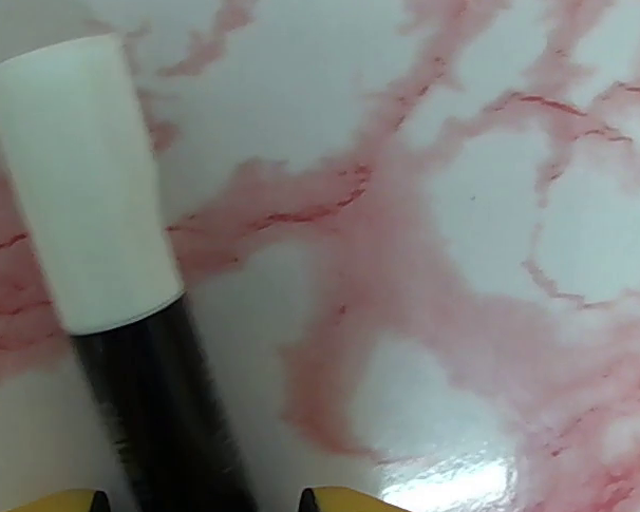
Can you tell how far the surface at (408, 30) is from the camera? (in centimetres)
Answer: 9 cm.
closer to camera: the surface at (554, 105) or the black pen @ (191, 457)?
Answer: Pretty sure it's the black pen @ (191, 457).
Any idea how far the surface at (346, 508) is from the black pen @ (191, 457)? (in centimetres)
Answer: ~2 cm
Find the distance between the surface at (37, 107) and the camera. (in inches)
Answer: Approximately 3 in.
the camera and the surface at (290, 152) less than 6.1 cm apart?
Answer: No
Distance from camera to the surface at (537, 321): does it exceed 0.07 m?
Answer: Yes
